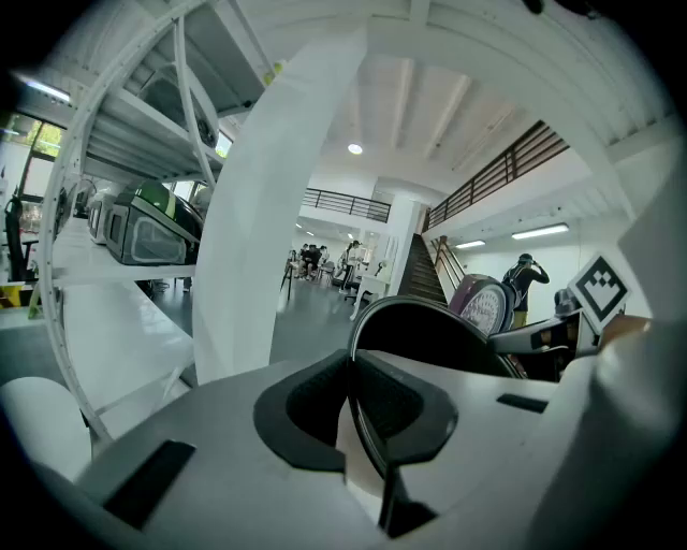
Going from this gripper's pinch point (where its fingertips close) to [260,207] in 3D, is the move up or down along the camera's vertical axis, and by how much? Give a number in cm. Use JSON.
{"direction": "up", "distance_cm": 23.7}

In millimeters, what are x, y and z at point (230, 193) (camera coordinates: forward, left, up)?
(394, 352, 237)

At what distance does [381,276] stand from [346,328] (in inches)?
41.54

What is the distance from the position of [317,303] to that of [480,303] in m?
2.941

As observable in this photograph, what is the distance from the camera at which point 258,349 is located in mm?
558

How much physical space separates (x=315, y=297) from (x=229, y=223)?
313.1cm

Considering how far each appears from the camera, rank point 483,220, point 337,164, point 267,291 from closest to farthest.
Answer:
point 267,291
point 483,220
point 337,164

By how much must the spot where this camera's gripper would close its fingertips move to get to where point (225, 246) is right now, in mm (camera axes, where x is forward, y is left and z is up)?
(291, 360, 129)

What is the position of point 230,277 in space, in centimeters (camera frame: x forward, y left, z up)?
(40.3, 33.6, -1.5)

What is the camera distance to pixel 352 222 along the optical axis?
5769 millimetres

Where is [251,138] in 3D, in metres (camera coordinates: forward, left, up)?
(0.383, 0.308, 0.433)

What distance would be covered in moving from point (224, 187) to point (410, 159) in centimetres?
658.3

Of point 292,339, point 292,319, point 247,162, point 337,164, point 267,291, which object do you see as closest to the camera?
point 247,162

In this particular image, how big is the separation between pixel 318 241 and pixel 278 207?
5.703 meters

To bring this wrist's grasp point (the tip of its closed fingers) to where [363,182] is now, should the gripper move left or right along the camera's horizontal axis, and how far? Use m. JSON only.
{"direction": "right", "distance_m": 0.581}

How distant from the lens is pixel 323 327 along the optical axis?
7.182ft

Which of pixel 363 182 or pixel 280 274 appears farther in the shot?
pixel 363 182

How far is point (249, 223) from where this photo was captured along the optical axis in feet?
1.295

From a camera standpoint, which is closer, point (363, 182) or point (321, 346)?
point (321, 346)

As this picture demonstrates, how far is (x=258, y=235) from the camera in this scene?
1.414 ft

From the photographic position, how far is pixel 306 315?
2425 millimetres

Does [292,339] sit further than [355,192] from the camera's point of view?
No

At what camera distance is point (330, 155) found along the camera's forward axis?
539.5 cm

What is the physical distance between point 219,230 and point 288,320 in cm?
190.0

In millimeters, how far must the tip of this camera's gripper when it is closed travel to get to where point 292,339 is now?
1835

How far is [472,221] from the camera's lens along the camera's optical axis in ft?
9.213

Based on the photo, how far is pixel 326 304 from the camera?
3.156 m
